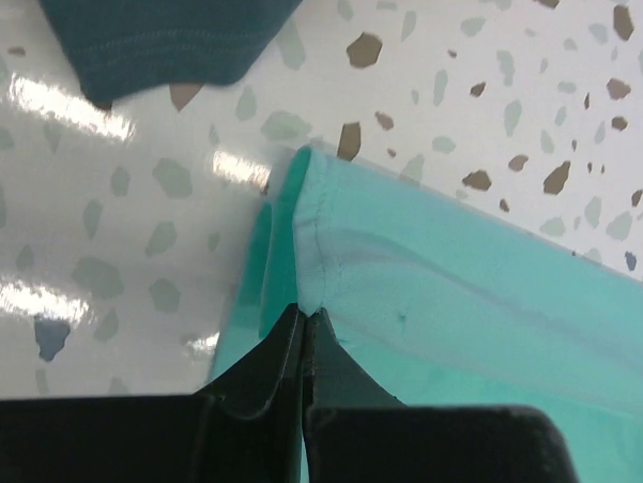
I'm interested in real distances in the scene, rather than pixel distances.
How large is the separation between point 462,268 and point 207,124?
0.150 m

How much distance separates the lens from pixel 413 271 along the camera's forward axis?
0.714 ft

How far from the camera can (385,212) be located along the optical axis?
0.207 meters

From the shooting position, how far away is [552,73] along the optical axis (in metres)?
0.233

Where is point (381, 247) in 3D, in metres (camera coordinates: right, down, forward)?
(0.030, 0.003, 0.209)

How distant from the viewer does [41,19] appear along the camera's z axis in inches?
6.00

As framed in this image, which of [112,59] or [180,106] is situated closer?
[112,59]

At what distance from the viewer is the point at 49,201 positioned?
161 millimetres

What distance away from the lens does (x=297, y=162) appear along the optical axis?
19.0cm

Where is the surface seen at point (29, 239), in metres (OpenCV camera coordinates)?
(-0.112, -0.001, 0.160)

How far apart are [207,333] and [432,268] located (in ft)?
0.390

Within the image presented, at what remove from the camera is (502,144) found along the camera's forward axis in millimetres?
227

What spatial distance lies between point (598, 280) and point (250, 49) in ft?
0.830

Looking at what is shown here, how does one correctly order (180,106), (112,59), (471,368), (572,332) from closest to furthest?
1. (112,59)
2. (180,106)
3. (471,368)
4. (572,332)

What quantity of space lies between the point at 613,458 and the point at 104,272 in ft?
1.176

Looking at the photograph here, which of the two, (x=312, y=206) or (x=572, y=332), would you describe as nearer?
(x=312, y=206)

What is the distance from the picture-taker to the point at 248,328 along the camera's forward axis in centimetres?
19.3
